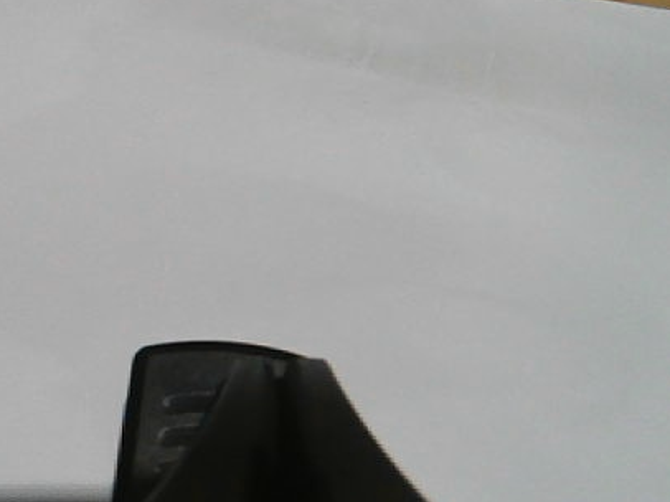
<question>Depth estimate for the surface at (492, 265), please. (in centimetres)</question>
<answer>The surface at (492, 265) sits about 21.4 centimetres away.</answer>
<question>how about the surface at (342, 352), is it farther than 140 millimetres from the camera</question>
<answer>yes</answer>
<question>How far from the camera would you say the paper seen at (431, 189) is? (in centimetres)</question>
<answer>22.3 centimetres, roughly.</answer>
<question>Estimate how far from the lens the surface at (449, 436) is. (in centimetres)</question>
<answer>Close to 19.6 centimetres.</answer>
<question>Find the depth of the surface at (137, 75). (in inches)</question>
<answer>Approximately 8.8 inches.</answer>
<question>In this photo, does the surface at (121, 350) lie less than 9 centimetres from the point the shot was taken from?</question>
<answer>no</answer>
